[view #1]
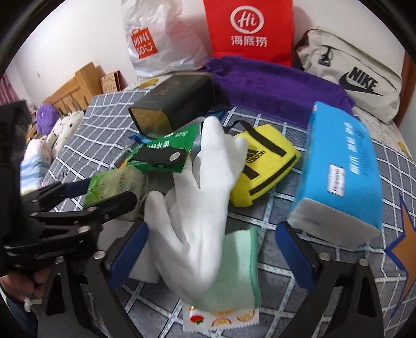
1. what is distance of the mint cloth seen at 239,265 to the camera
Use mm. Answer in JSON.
{"answer_mm": 110}
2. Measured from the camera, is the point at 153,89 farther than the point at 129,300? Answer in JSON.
{"answer": true}
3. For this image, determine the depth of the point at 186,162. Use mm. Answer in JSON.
{"answer_mm": 132}
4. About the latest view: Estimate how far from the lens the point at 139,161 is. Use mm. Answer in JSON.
{"answer_mm": 156}
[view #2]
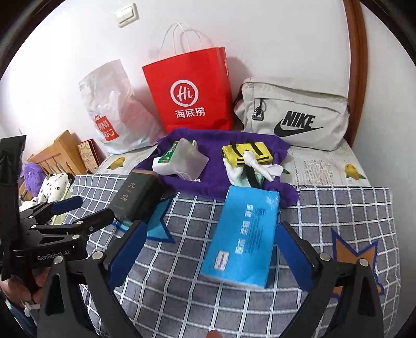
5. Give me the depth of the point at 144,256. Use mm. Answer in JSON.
{"answer_mm": 257}
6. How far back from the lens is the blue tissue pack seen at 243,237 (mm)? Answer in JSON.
{"answer_mm": 204}
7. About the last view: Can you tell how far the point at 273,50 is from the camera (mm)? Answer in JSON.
{"answer_mm": 370}
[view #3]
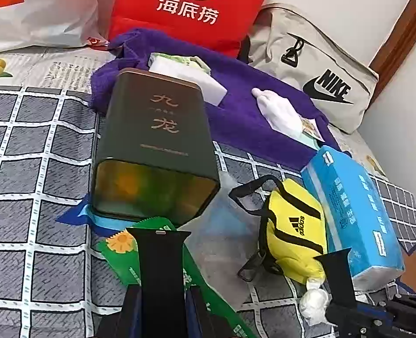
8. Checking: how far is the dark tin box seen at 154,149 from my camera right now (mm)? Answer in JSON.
{"answer_mm": 164}
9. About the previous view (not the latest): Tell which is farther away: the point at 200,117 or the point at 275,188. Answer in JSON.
{"answer": "point at 200,117"}
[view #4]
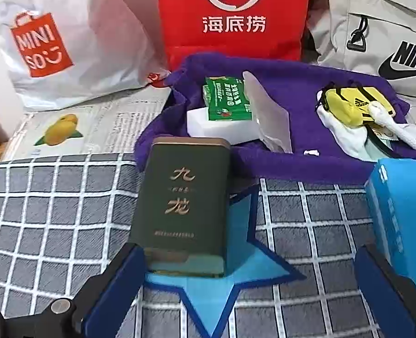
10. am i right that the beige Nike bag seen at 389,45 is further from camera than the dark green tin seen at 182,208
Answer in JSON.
{"answer": true}
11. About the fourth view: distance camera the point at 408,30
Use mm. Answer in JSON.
{"answer_mm": 353}
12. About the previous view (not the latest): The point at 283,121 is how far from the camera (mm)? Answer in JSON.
{"answer_mm": 366}
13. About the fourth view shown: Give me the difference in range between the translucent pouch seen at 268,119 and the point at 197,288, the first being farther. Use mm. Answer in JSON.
{"answer_mm": 75}
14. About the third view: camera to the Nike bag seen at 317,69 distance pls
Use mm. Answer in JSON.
{"answer_mm": 476}
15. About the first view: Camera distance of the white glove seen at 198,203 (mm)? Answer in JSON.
{"answer_mm": 119}
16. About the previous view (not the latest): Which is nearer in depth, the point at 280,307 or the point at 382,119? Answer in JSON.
{"answer": "point at 280,307"}
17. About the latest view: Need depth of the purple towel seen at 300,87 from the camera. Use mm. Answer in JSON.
{"answer_mm": 422}
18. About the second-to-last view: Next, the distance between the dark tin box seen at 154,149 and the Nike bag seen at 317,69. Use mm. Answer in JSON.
{"answer_mm": 441}
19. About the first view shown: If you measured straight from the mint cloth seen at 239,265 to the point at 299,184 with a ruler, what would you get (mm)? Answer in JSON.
{"answer_mm": 87}
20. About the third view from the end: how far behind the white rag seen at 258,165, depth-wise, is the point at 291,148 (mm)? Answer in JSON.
{"answer_mm": 101}
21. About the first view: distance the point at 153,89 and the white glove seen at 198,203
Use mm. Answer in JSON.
{"answer_mm": 196}
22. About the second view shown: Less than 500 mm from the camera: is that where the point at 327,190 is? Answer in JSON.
{"answer": true}
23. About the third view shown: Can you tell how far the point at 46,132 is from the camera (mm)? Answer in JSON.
{"answer_mm": 202}
